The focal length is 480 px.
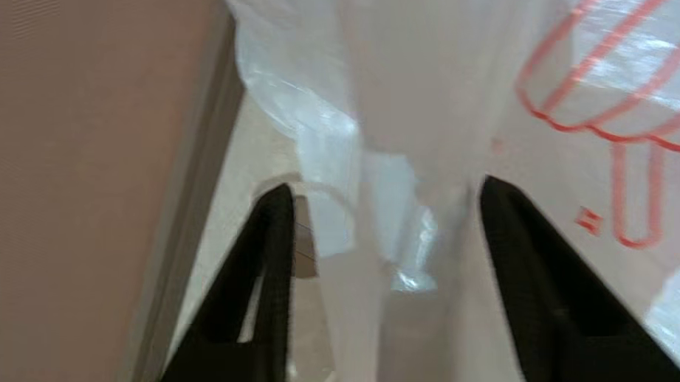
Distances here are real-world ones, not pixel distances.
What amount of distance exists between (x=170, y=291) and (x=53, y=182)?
5.99 inches

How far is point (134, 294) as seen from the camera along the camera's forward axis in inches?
13.51

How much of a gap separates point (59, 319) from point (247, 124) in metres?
0.188

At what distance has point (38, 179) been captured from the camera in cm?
24.6

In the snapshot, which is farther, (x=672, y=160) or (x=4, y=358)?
(x=4, y=358)

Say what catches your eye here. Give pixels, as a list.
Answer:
- bag (418, 130)

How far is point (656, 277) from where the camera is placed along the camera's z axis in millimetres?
192

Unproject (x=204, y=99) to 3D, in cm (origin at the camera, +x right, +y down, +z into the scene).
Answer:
(-9.4, -6.2, 33.0)

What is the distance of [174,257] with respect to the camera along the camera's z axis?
0.366 meters

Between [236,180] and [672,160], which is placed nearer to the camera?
[672,160]

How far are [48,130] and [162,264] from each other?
14.5 cm

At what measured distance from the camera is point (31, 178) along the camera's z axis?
241mm

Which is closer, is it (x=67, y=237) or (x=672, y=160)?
(x=672, y=160)

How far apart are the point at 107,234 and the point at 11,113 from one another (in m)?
0.101

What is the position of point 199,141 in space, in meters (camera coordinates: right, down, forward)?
(-0.101, -0.035, 0.342)

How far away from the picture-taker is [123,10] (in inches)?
9.97

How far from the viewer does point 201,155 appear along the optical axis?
0.350 metres

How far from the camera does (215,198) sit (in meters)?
0.384
